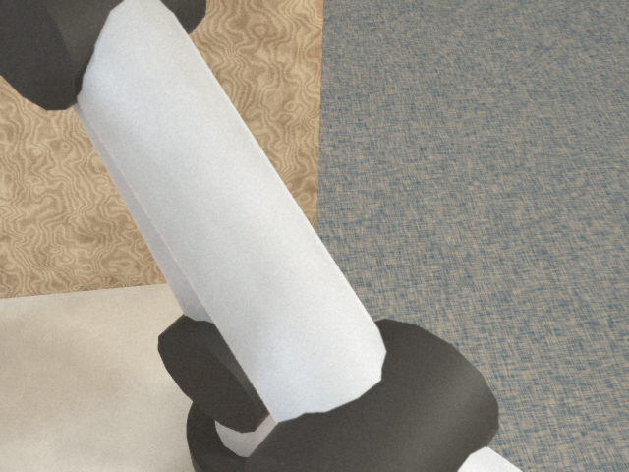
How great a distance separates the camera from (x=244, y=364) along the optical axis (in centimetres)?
32.6

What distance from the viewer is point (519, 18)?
253.3 cm

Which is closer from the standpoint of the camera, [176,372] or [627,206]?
[176,372]

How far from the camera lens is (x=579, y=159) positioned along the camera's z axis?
2.03m

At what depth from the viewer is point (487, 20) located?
2520mm

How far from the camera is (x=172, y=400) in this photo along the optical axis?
1.933ft

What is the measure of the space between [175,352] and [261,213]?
6.18 inches

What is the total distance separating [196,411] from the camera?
1.783ft

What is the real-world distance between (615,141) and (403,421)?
198.8cm

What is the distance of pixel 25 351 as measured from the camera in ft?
2.03

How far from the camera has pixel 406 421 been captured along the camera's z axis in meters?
0.30

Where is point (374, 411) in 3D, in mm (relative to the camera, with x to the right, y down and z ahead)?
(24, 71, 304)

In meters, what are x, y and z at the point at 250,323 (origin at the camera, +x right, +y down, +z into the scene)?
(-0.027, 0.037, 0.316)

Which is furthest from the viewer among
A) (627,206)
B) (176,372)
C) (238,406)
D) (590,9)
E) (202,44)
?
(590,9)

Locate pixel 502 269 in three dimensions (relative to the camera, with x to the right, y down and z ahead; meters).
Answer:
(0.438, 0.079, 1.753)

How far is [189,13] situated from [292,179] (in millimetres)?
244

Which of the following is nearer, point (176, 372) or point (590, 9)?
point (176, 372)

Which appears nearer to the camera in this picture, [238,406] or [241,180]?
[241,180]

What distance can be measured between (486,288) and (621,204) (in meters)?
0.48

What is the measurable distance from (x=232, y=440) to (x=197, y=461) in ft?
0.11

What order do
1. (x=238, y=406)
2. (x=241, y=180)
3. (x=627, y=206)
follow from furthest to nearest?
(x=627, y=206)
(x=238, y=406)
(x=241, y=180)

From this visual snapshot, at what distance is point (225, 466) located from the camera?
1.689 ft

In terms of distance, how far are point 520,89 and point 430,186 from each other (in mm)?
533
